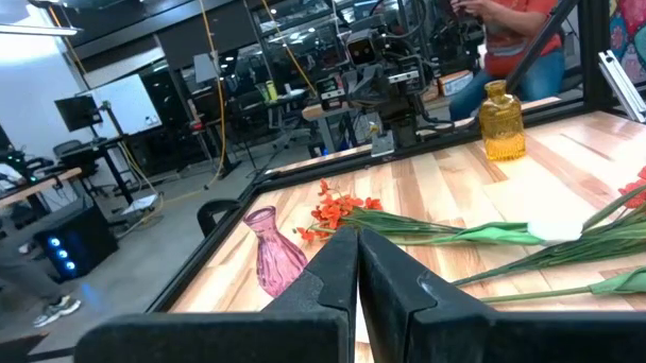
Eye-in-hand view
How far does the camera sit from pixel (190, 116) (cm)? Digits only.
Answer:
496.9
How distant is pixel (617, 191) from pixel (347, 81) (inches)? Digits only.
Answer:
15.5
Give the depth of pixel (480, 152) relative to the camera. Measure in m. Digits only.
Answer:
0.641
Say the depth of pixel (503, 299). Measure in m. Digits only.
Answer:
0.306
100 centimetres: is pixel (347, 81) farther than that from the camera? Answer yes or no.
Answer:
No
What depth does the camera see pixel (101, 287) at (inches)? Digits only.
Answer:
108.2
